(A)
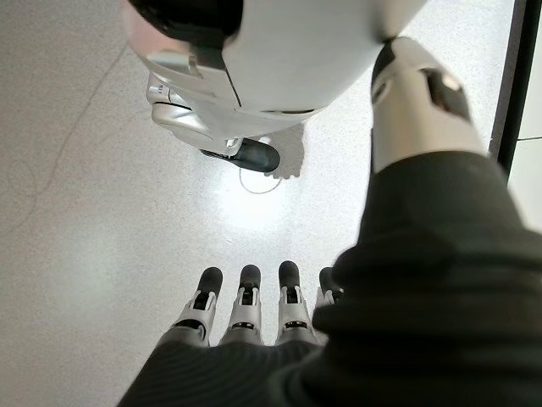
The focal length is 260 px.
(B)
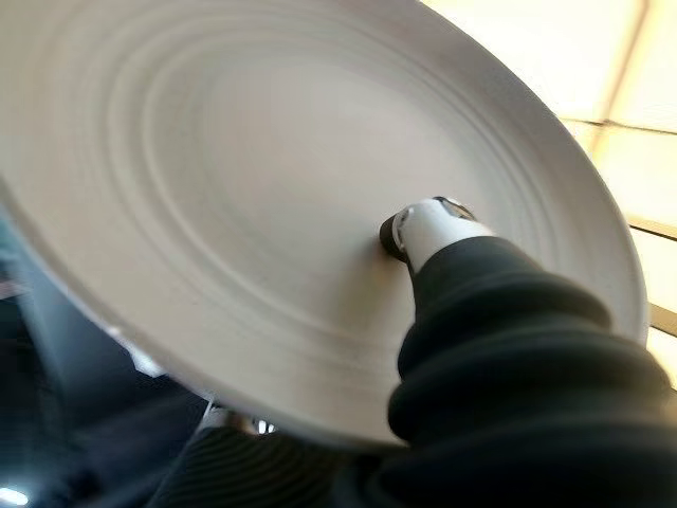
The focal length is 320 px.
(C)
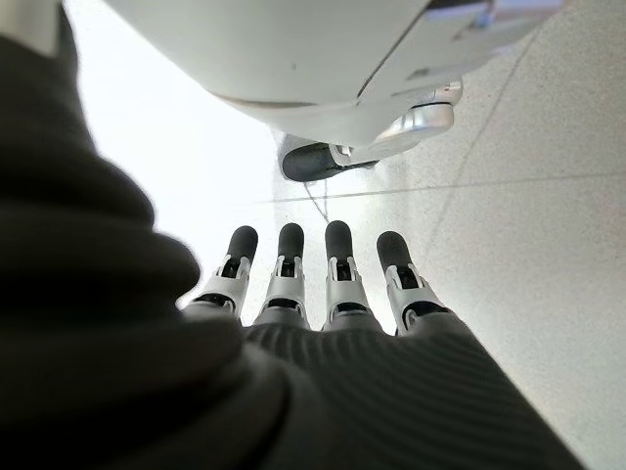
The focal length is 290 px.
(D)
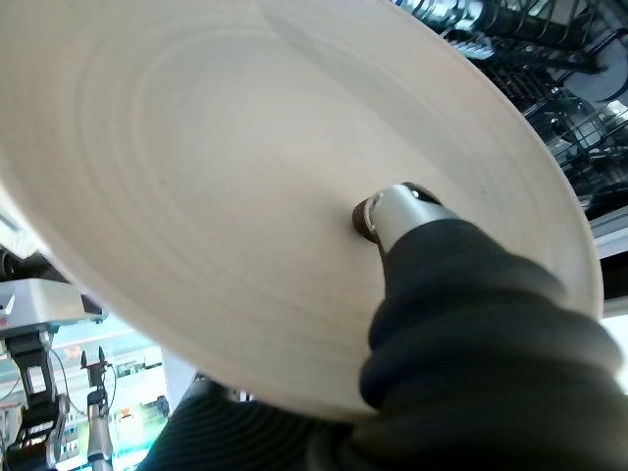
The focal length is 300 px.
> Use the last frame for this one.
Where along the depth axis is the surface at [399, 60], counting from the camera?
~16.5 centimetres
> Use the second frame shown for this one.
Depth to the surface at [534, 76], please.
~55.5 centimetres
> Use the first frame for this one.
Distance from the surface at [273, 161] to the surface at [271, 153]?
~1.6 centimetres
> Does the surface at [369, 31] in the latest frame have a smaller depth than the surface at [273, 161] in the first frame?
yes
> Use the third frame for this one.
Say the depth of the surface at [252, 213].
~56.4 centimetres
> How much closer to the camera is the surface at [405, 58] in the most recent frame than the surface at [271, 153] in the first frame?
34.3 centimetres
